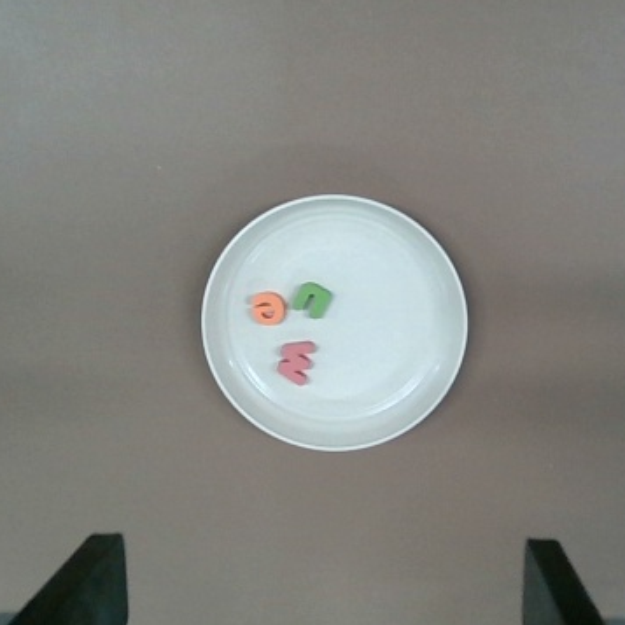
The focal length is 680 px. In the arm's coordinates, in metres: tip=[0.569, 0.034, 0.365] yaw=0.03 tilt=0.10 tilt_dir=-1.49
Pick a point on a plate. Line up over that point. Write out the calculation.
Plate: at (377, 366)
Where the gripper would land: (354, 284)
Offset right in the image ~ 0.017 m
Offset up in the image ~ -0.066 m
Image right, in the arm's axes = (cos(yaw), sin(yaw)) = (cos(0.03), sin(0.03)) = (1.000, 0.030)
Image up, in the arm's axes = (-sin(yaw), cos(yaw)) = (-0.030, 1.000)
Move = offset right * image right + offset up * image up = 0.017 * (1.000, 0.030) + (-0.066) * (-0.030, 1.000) = (0.019, -0.065) m
Target = tip + move = (0.569, 0.034) + (0.019, -0.065) = (0.588, -0.031) m
Length of the move = sqrt(0.019**2 + (-0.065)**2) = 0.068 m
Already lined up (within 0.02 m)? 0.068 >= 0.02, so no
